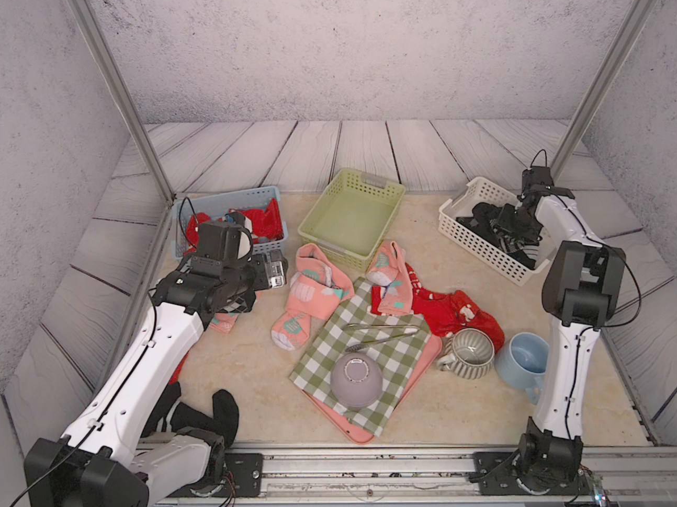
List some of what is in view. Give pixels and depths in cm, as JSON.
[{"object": "pink tray", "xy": [431, 353], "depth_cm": 89.5}, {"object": "grey upturned bowl", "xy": [357, 379], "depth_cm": 79.8}, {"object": "green plastic basket", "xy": [350, 213], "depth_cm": 119.6}, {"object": "red sock", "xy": [443, 316], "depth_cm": 91.6}, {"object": "front aluminium rail", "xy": [318, 471], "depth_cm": 76.0}, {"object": "green checkered cloth", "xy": [396, 342], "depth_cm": 91.4}]
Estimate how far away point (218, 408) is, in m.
0.809
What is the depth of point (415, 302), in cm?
92.7
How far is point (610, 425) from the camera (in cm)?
81.0
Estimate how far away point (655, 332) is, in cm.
84.9
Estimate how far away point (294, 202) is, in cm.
122.9
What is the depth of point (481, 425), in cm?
81.0
